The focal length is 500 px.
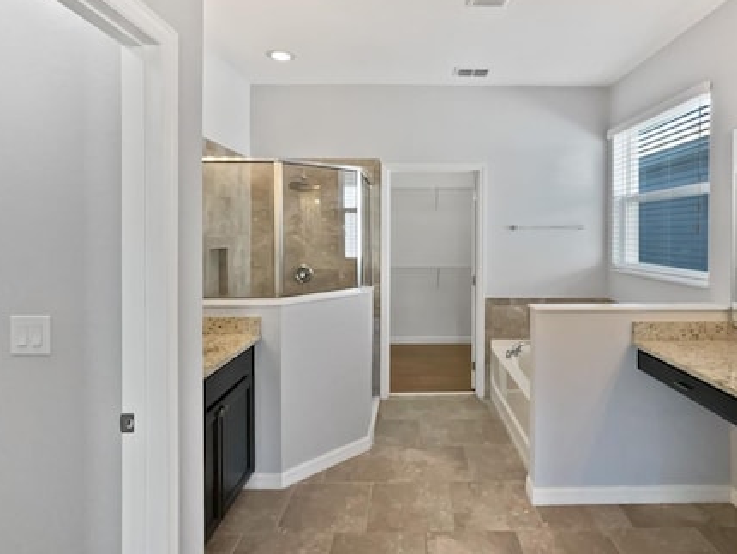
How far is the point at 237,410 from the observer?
2648 mm

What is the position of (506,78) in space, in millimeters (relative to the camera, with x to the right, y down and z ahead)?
(1099, -1574, 3795)

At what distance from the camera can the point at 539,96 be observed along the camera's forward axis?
4022mm

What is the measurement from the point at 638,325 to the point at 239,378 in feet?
6.77

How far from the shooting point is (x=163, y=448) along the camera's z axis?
58.4 inches

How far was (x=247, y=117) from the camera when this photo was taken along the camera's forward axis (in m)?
4.19

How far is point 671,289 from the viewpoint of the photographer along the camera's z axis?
3.06m

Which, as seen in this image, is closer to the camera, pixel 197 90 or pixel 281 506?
pixel 197 90

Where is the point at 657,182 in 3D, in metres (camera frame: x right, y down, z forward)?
(2.01, -0.66, 3.25)

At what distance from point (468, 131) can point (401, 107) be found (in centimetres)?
59

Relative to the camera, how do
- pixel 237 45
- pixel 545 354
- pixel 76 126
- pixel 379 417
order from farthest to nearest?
pixel 379 417
pixel 237 45
pixel 545 354
pixel 76 126

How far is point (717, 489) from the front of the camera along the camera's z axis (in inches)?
100

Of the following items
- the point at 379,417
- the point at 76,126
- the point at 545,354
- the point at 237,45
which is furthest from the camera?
the point at 379,417

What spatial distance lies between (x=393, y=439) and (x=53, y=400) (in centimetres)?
238

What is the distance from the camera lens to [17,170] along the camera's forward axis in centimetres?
150

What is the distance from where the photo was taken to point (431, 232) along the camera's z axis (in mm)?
6599

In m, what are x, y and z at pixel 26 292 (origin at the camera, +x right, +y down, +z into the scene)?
(-0.93, 0.04, 1.52)

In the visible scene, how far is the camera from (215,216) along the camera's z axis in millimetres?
3059

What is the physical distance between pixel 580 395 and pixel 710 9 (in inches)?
87.4

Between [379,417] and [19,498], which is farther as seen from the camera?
[379,417]

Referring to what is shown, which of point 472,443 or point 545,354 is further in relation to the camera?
point 472,443

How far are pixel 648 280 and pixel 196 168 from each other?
307 centimetres

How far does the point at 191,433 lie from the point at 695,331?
2.37 m
